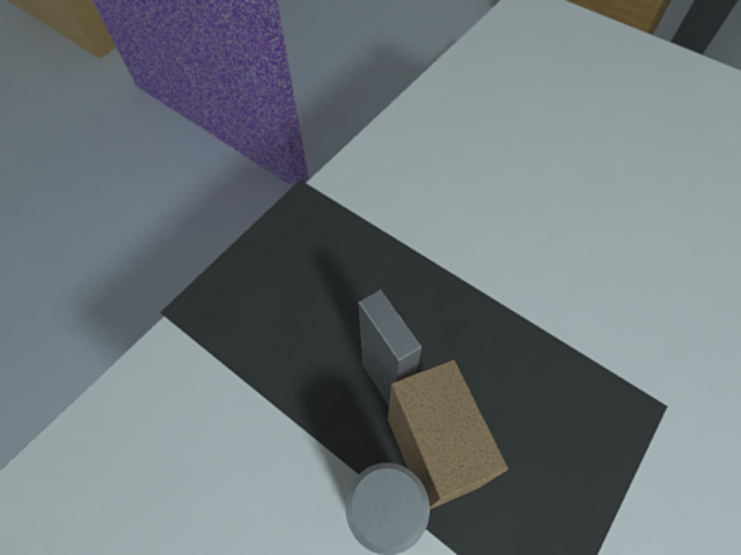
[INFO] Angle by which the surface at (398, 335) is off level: 0 deg
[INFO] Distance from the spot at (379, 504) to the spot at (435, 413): 3.0 inches
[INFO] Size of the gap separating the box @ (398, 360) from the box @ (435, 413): 0.2 inches
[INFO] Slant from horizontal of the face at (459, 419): 0 deg
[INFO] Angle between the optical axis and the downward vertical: 29 deg
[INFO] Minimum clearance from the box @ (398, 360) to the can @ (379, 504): 2.6 inches
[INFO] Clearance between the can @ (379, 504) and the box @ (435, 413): 0.3 inches
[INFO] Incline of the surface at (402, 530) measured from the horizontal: 0 deg
